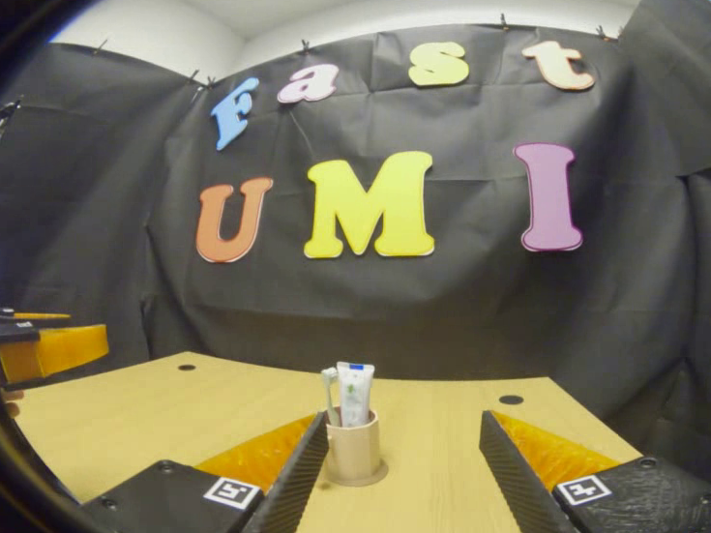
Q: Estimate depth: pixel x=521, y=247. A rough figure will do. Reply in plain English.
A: The estimated depth of pixel x=521, y=247 from the camera is 638mm.
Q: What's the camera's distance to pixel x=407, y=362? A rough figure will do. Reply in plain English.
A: Relative to the camera, pixel x=407, y=362 sits at a depth of 758mm.
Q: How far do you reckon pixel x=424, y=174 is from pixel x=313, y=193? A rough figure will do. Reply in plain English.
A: The direct distance between pixel x=424, y=174 and pixel x=313, y=193 works out to 328mm.
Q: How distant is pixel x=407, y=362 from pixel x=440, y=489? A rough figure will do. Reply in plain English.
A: The distance separating pixel x=440, y=489 and pixel x=407, y=362 is roughly 471mm.
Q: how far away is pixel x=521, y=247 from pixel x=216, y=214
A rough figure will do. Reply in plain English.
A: The direct distance between pixel x=216, y=214 and pixel x=521, y=247 works out to 985mm.
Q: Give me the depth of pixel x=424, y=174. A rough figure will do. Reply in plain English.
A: Judging by eye, pixel x=424, y=174 is 767mm from the camera.
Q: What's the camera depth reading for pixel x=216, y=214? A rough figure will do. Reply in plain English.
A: Seen from the camera, pixel x=216, y=214 lies at a depth of 1031mm.
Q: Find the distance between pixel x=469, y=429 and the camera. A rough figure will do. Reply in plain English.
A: In this image, the depth of pixel x=469, y=429 is roughly 453mm.
